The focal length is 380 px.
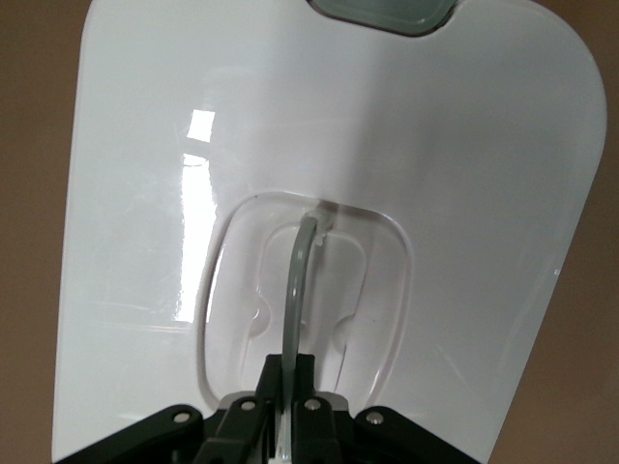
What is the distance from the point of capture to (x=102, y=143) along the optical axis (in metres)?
0.161

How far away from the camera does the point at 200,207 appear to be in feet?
0.559

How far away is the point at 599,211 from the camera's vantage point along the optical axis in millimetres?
323

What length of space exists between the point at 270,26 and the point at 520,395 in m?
0.392

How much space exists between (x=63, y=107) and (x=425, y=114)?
0.290m

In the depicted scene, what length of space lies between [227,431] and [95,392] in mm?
125

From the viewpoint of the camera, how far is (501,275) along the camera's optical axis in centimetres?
18.2

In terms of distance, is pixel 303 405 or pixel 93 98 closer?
pixel 303 405

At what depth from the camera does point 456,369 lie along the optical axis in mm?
193

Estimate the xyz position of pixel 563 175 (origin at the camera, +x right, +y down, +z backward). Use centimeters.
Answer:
(11.5, -2.8, -17.0)

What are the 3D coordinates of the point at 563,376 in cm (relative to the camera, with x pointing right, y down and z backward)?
(24.4, 13.7, -36.1)

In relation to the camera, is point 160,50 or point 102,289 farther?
point 102,289

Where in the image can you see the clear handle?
(301, 270)

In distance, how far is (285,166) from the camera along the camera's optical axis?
0.550ft

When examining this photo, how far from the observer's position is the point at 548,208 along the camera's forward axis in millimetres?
174

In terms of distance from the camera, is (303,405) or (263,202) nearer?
(303,405)

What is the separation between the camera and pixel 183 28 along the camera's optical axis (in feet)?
0.496

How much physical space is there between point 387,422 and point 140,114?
151 mm
